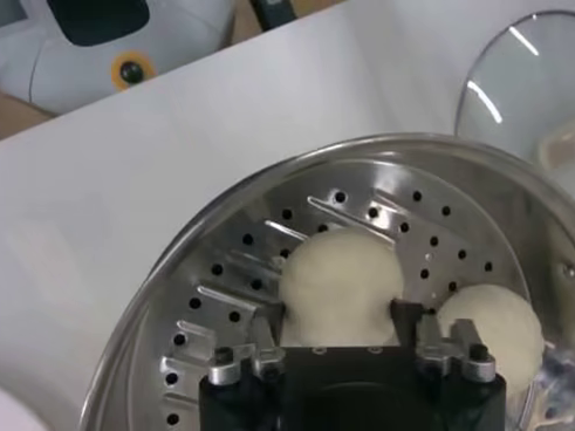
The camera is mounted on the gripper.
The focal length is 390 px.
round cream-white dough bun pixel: (341,284)
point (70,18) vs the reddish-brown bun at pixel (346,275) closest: Can't see any reddish-brown bun.
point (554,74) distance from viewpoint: 43.8 centimeters.
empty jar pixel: No empty jar in this image.
